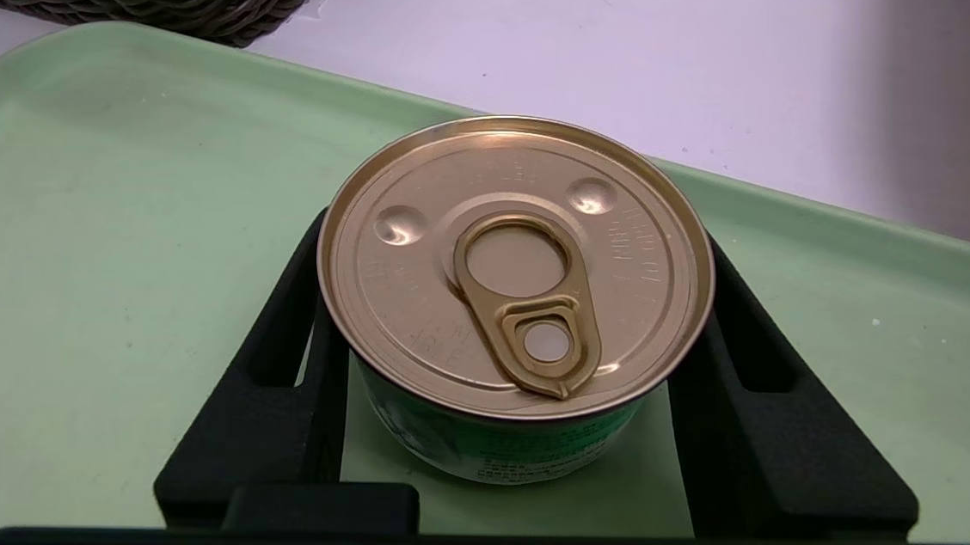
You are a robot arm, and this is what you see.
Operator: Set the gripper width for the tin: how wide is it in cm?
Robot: 6.6
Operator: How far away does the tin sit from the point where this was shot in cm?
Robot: 9.9
